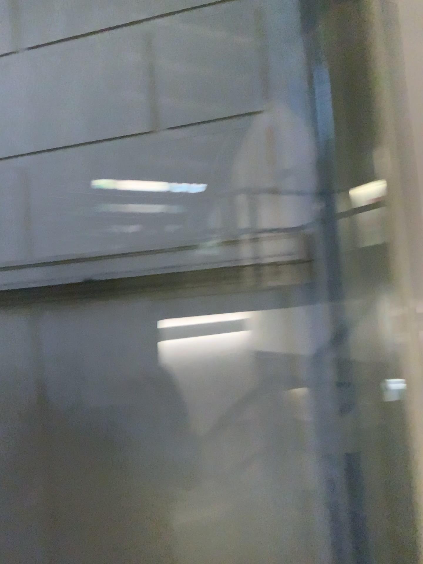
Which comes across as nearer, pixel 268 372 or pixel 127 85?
pixel 268 372

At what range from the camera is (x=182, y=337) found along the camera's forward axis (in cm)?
158

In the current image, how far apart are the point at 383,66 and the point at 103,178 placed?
1.16 meters

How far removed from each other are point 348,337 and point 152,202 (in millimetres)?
785

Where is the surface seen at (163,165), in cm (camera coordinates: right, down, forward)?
(-16, -38, 162)

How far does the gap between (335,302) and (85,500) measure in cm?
109

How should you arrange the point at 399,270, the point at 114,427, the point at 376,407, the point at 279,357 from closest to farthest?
the point at 399,270
the point at 376,407
the point at 279,357
the point at 114,427

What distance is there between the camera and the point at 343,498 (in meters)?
1.40

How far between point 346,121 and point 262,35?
47 cm

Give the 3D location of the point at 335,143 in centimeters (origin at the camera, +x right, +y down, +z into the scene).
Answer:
(37, -39, 139)

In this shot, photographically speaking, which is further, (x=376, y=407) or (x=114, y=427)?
(x=114, y=427)

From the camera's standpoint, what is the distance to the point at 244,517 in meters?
1.50

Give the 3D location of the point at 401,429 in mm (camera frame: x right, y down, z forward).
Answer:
(514, 415, 1268)

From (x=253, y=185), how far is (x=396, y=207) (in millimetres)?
862

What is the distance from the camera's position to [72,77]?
67.4 inches

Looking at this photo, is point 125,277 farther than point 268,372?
Yes

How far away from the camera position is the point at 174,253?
156 centimetres

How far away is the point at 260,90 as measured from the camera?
160cm

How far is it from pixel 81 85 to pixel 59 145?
229 mm

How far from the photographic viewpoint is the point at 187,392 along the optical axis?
158 cm

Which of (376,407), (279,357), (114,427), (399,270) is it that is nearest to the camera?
(399,270)

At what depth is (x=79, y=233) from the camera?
1664 millimetres

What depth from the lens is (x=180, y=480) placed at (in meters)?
1.55
